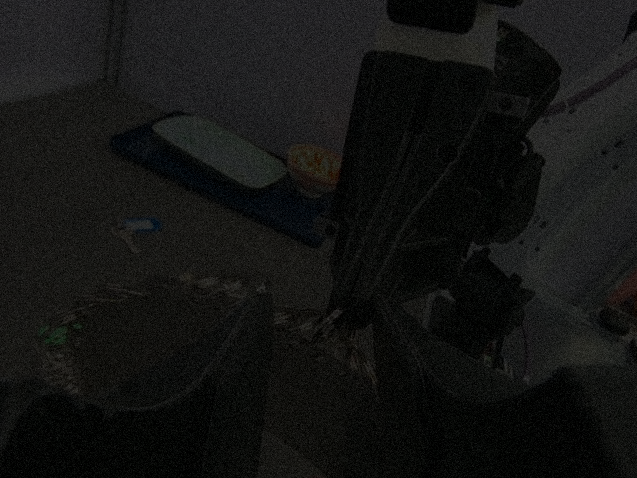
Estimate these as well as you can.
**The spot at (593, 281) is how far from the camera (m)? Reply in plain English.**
Relative to the camera, the spot at (593, 281) sits at a depth of 0.791 m.

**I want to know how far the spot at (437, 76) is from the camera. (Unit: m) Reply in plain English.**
The spot at (437, 76) appears at a camera distance of 0.194 m.

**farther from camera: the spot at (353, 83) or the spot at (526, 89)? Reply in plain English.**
Between the spot at (353, 83) and the spot at (526, 89), the one lying at greater depth is the spot at (353, 83).

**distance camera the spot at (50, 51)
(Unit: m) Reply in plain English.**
The camera depth at the spot at (50, 51) is 0.770 m.

